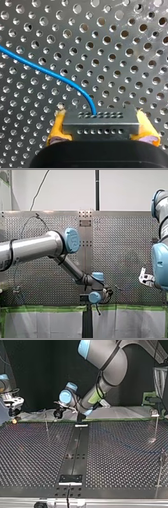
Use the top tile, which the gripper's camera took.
Pick the farther one: pixel [80, 151] or the grey connector at [101, 129]. grey connector at [101, 129]
Estimate the camera's range to pixel [106, 24]. Give it in inches. 8.9
How far does the grey connector at [101, 129] sit from pixel [96, 66]? Give it in inches. 5.4
Could you estimate how far pixel [4, 161] is from the camera? Give it in inches. 12.6
Find the depth of pixel [34, 129]. Give it in inches. 11.4
